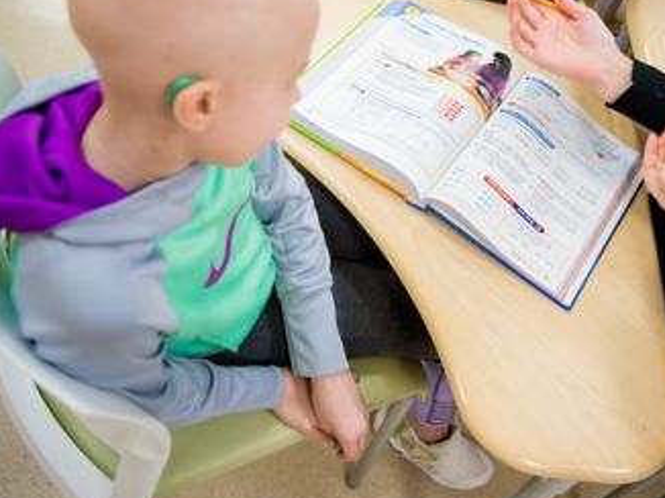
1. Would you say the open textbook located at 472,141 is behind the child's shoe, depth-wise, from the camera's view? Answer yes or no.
No
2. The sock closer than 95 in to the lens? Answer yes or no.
Yes
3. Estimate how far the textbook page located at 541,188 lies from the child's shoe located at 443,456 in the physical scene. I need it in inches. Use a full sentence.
The segment joining the child's shoe located at 443,456 and the textbook page located at 541,188 has a length of 22 in.
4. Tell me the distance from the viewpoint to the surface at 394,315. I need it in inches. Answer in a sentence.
The distance from the camera to the surface at 394,315 comes out to 38 in.
